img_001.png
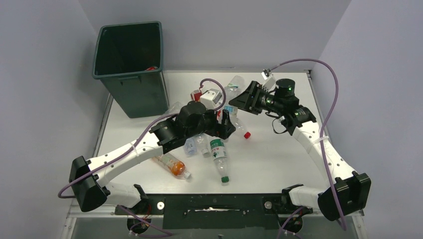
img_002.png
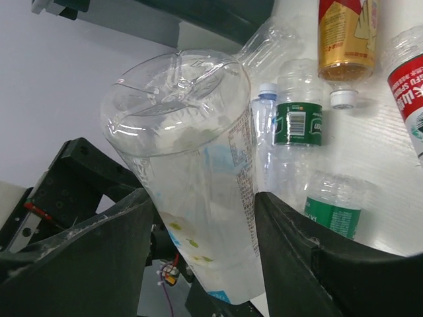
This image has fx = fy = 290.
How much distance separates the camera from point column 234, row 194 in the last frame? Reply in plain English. Approximately 0.119 m.
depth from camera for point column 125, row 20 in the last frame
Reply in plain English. 0.458 m, roughly.
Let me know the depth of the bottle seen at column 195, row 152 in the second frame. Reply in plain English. It's 0.099 m away.
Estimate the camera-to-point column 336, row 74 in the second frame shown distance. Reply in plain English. It's 0.356 m away.
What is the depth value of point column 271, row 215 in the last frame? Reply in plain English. Around 0.108 m.
